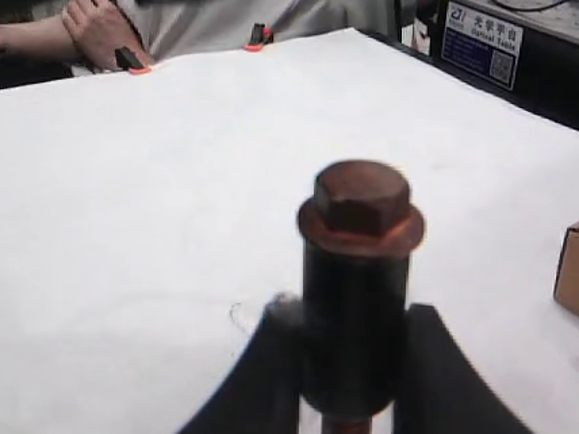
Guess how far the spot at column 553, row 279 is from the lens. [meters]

0.375 m.

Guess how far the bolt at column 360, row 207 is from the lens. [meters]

0.096 m.

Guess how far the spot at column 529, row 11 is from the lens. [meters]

0.623 m.

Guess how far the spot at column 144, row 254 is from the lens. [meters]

0.410 m.

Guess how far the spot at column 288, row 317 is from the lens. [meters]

0.117 m.

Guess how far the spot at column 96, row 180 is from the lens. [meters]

0.486 m.

